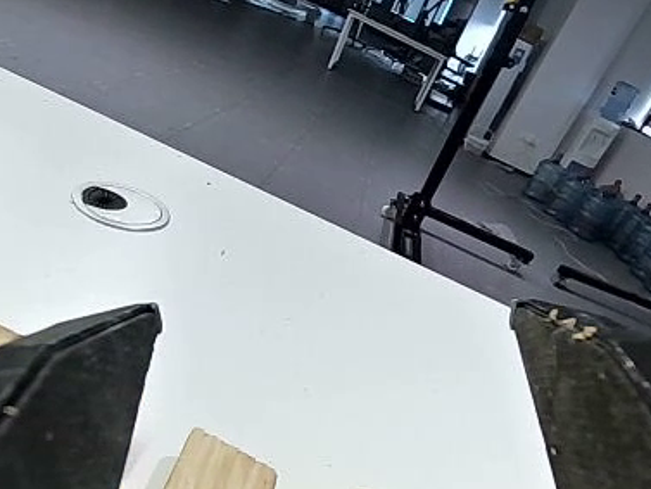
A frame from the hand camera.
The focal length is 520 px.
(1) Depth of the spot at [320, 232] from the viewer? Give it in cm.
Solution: 44.7 cm
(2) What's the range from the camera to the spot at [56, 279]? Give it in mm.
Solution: 266 mm
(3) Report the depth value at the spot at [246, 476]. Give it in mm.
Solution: 179 mm
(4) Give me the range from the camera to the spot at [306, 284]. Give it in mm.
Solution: 364 mm
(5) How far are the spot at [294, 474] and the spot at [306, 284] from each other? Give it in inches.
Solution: 6.3 in
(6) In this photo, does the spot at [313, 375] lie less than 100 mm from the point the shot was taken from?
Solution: Nope
